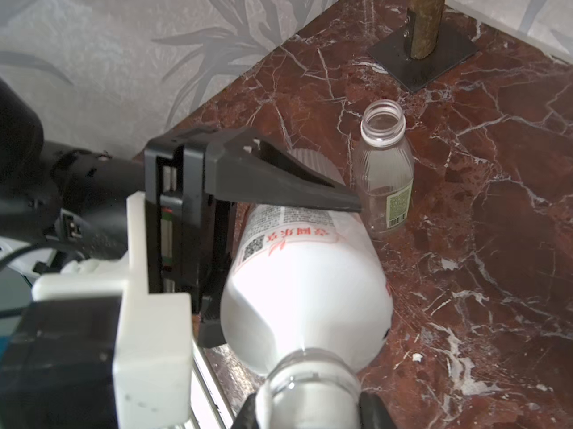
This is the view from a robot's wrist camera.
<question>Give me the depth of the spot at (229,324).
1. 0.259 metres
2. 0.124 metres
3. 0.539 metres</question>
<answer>2</answer>
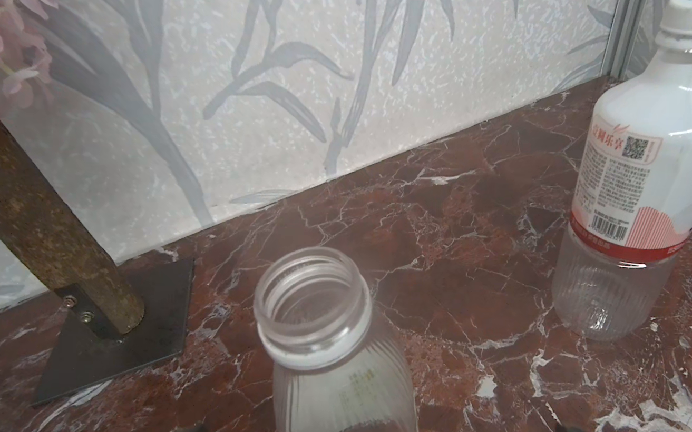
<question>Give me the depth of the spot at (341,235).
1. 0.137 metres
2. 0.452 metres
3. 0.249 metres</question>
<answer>2</answer>
